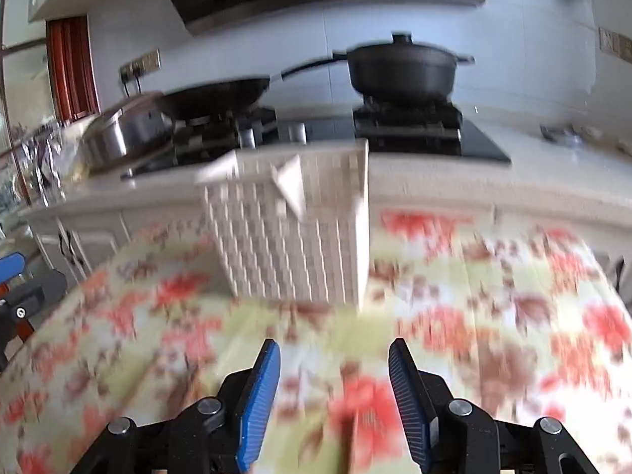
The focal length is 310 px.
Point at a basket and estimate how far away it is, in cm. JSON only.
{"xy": [290, 222], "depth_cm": 26.1}
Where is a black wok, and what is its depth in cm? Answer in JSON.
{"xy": [220, 97], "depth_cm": 57.2}
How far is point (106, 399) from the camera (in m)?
0.23
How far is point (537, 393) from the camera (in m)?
0.20
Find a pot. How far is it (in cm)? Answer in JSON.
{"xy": [401, 73], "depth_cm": 46.8}
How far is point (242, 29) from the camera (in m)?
0.77
